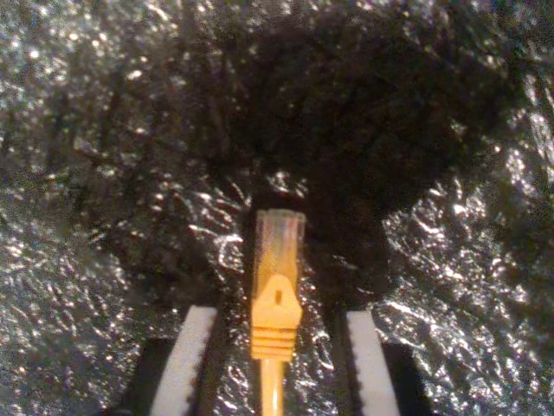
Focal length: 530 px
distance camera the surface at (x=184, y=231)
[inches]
It's about 5.1in away.
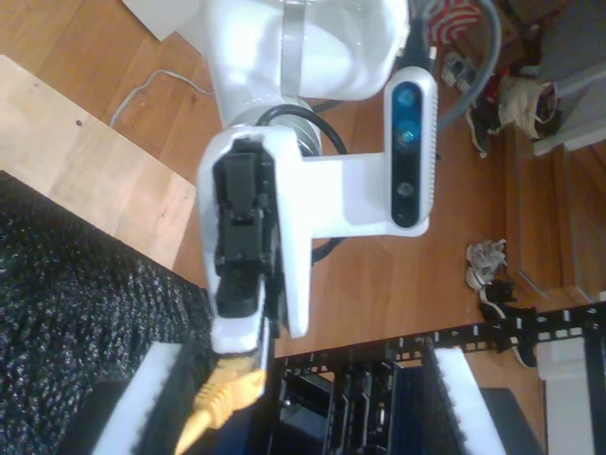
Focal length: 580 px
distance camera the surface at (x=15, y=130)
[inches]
It's about 26.4in away.
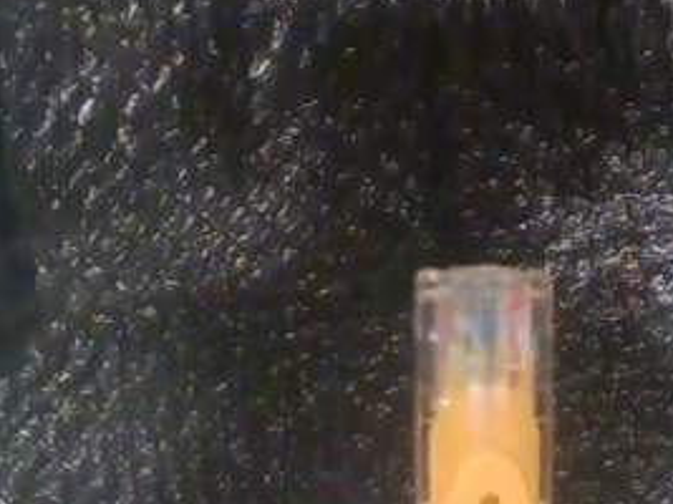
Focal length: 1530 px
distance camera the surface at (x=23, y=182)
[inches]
It's about 16.3in away.
